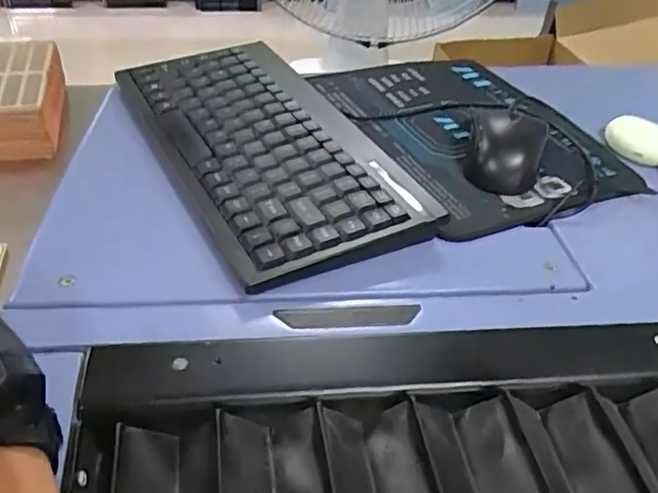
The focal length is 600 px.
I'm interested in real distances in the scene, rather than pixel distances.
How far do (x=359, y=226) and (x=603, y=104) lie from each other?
0.387m

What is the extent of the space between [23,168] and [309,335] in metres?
0.768

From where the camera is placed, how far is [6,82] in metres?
0.942

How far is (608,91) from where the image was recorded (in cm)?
64.0

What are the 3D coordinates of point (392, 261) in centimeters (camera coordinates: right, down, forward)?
(4.2, 1.0, 39.8)

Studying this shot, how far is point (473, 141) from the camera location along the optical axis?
1.639 feet

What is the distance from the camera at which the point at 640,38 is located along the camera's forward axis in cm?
133.0

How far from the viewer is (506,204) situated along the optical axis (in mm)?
455

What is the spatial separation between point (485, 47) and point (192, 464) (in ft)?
3.720

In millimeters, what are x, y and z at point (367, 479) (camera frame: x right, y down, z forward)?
(18, 114, 295)

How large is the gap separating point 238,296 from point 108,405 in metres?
0.094

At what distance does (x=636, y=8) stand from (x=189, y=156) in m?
1.216

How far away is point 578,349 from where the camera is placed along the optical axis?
1.167 feet

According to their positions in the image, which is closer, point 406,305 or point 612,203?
point 406,305

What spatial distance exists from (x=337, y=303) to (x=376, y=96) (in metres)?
0.271

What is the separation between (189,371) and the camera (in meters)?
0.313

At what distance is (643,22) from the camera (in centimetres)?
130.3

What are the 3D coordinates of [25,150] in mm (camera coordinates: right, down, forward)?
(-472, -148, 908)

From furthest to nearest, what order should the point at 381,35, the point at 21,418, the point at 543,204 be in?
the point at 381,35, the point at 543,204, the point at 21,418

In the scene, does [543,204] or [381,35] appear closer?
[543,204]

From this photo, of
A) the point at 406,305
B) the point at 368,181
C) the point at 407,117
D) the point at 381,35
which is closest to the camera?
the point at 406,305

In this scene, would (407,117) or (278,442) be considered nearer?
(278,442)

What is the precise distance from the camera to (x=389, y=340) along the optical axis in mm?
335
